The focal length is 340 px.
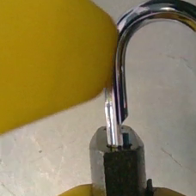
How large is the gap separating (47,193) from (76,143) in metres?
0.023

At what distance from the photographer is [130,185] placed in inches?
2.80

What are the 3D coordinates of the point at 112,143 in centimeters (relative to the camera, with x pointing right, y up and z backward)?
(0.3, -1.0, -7.3)

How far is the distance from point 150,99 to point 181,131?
0.051 feet

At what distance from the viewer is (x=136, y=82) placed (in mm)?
120

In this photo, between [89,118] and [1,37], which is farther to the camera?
[89,118]

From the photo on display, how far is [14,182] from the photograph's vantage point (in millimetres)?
142

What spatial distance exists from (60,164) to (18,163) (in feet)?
0.064

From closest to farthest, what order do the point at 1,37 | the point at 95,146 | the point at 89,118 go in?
the point at 1,37 < the point at 95,146 < the point at 89,118

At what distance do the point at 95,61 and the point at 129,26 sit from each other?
2.0 centimetres

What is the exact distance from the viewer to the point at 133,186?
71 millimetres

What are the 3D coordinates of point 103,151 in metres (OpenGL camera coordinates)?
(0.001, -0.011, -0.072)

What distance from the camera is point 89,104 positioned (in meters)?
0.128

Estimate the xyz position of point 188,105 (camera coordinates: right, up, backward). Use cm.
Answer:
(3.1, -0.2, -11.3)

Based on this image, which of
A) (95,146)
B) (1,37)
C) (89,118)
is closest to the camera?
(1,37)

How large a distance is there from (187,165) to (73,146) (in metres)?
0.043

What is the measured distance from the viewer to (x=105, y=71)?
0.061m

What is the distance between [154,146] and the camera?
4.64 inches

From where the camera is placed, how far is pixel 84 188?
90 millimetres

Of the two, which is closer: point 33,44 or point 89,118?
point 33,44

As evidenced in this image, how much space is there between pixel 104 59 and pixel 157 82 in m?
0.061

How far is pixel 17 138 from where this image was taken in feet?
0.463

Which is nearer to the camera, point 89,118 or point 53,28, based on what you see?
point 53,28
